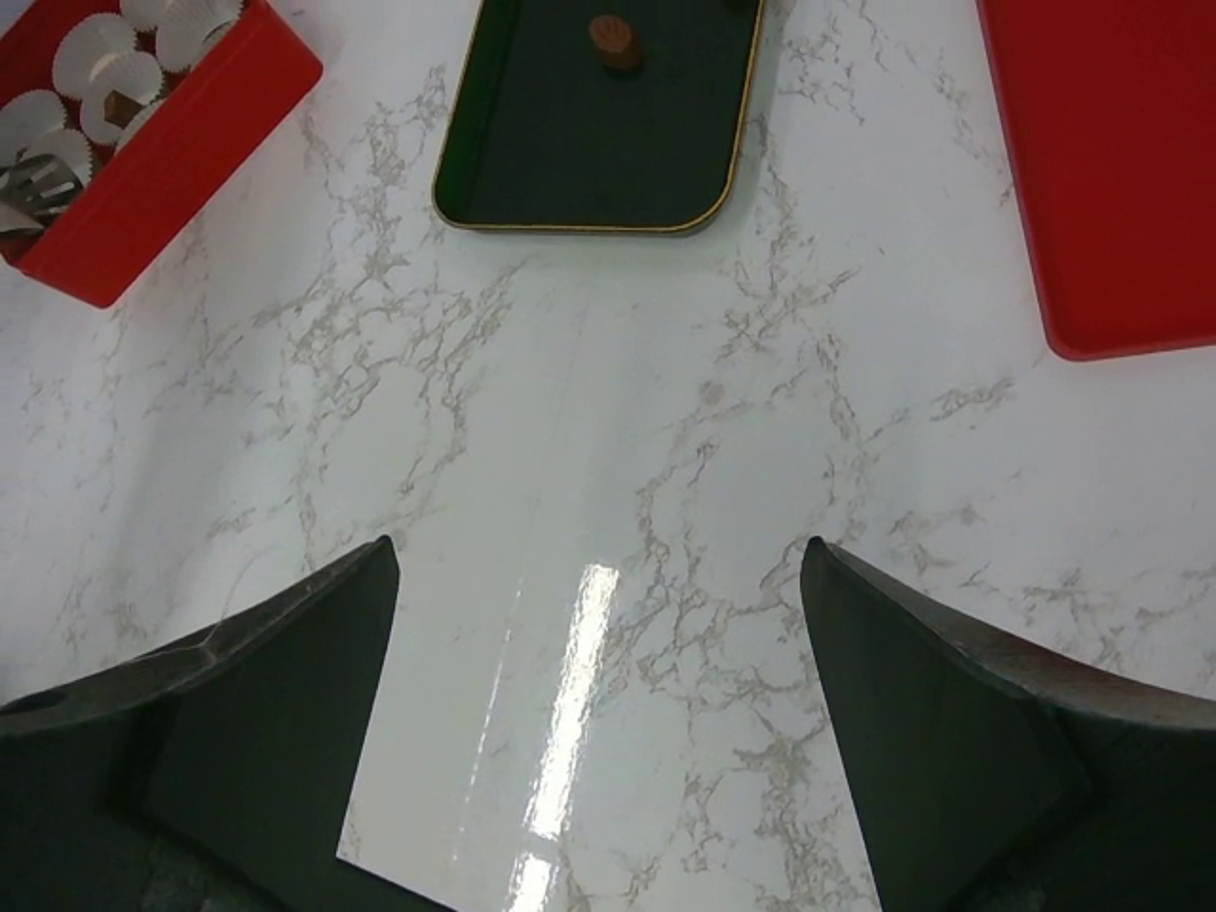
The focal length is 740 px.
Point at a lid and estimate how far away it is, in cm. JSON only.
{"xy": [1121, 171], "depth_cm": 34.8}
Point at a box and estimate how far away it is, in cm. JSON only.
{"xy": [171, 152], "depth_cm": 49.7}
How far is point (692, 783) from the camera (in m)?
0.34
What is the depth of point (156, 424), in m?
0.50
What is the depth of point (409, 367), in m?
0.45
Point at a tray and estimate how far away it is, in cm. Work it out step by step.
Position in the image: (570, 171)
Opposite edges: (452, 112), (743, 118)
Apparent span = √((743 - 452)² + (118 - 112)²) = 291 px
Real span ≈ 17.7 cm
Depth = focal length · real span / apparent span = 740 · 17.7 / 291 = 45.0 cm
